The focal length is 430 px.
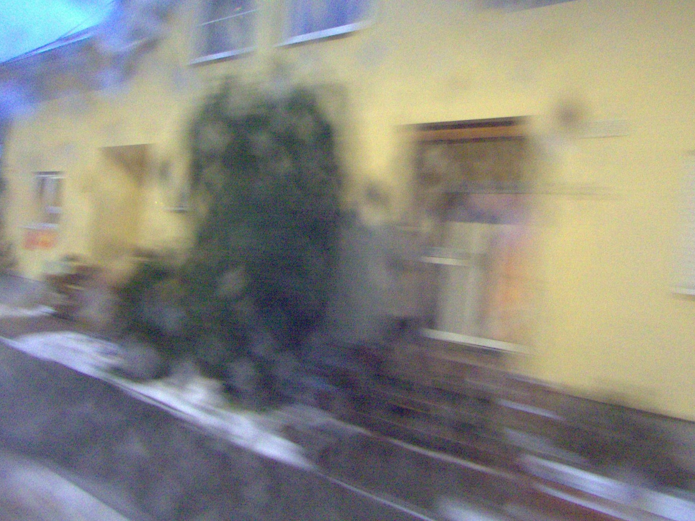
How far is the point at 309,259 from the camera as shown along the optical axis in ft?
11.6

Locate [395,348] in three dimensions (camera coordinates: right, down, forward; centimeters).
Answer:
(55, 98, 496)

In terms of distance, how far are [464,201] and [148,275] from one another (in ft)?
13.2

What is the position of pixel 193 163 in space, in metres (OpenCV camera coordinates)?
(-1.32, -0.80, 3.64)

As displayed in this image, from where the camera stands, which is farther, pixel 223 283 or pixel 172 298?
pixel 172 298

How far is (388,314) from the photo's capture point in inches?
194

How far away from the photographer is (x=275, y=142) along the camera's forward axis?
3.49m

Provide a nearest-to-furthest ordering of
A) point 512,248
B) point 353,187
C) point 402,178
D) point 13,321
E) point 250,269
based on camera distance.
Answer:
point 250,269 < point 353,187 < point 402,178 < point 512,248 < point 13,321

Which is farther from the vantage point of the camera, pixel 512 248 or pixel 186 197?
pixel 512 248

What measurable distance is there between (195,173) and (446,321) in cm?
372

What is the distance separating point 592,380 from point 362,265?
2507 mm

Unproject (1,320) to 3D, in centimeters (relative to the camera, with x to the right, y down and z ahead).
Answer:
(-538, 90, 641)

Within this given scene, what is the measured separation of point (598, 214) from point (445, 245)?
220 cm

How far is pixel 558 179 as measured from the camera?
164 inches

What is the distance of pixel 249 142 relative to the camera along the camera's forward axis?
3.54m

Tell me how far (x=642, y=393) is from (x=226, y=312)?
3570 millimetres

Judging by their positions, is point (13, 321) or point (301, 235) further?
point (13, 321)

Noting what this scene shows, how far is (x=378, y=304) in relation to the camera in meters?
4.94

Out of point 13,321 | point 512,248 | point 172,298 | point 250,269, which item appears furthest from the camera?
point 13,321

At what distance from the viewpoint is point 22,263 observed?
8791mm

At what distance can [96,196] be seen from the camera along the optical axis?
773 centimetres

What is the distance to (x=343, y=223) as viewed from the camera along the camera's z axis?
3.71 m

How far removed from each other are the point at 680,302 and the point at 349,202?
2.89 m
